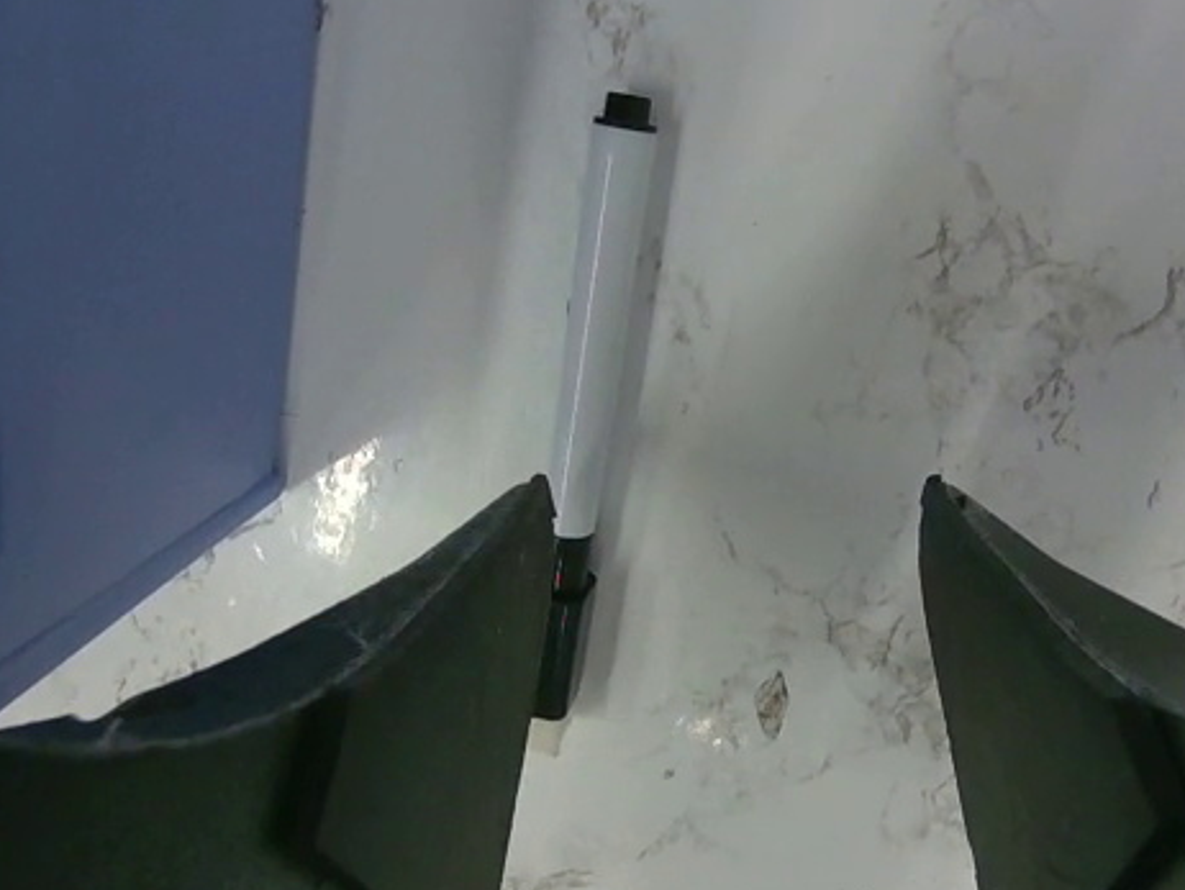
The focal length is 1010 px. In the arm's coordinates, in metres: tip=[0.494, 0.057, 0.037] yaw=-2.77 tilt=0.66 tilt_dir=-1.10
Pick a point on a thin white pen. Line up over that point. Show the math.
Thin white pen: at (593, 370)
Going straight down, the gripper lands at: (745, 469)
Offset right in the picture ≈ -0.023 m
Offset up in the picture ≈ 0.018 m
Picture right, in the arm's axes = (cos(yaw), sin(yaw)) = (cos(-2.77), sin(-2.77)) = (-0.932, -0.363)
Picture up, in the arm's axes = (-sin(yaw), cos(yaw)) = (0.363, -0.932)
Move = offset right · picture right + offset up · picture up = -0.023 · (-0.932, -0.363) + 0.018 · (0.363, -0.932) = (0.028, -0.008) m
Target = tip + move = (0.494, 0.057) + (0.028, -0.008) = (0.522, 0.049) m
Distance to move = √(0.028² + (-0.008)²) = 0.029 m
Lined up before moving (within 0.02 m)? 0.029 ≥ 0.02, so no
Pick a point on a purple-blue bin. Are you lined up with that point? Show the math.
Purple-blue bin: at (111, 139)
Going straight down, the gripper lands at: (745, 469)
Offset right in the picture ≈ -0.068 m
Offset up in the picture ≈ 0.053 m
Picture right, in the arm's axes = (cos(yaw), sin(yaw)) = (cos(-2.77), sin(-2.77)) = (-0.932, -0.363)
Picture up, in the arm's axes = (-sin(yaw), cos(yaw)) = (0.363, -0.932)
Move = offset right · picture right + offset up · picture up = -0.068 · (-0.932, -0.363) + 0.053 · (0.363, -0.932) = (0.083, -0.025) m
Target = tip + move = (0.494, 0.057) + (0.083, -0.025) = (0.577, 0.032) m
Distance to move = √(0.083² + (-0.025)²) = 0.087 m
Lined up (within 0.02 m)? 0.087 ≥ 0.02, so no
